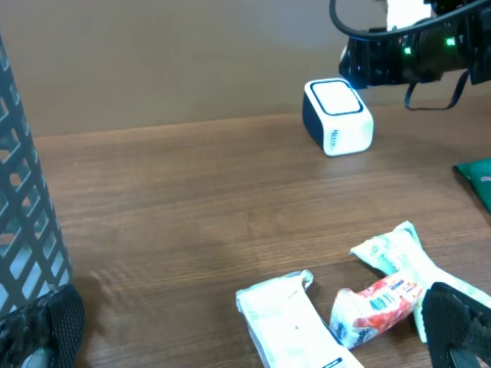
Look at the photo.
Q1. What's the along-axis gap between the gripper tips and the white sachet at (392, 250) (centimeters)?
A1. 19.9

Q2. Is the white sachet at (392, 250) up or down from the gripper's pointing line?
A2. down

